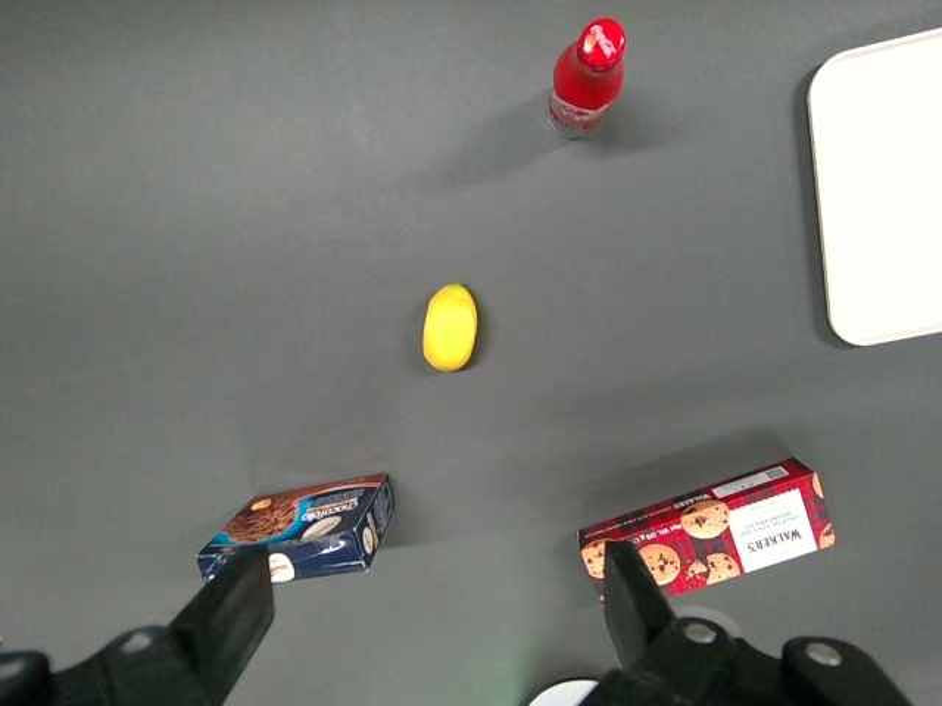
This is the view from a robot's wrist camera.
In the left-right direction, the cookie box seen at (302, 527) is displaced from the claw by 12.8 cm left.
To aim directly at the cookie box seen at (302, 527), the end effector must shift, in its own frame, down.
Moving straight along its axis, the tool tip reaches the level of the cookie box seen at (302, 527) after 28.6 cm.
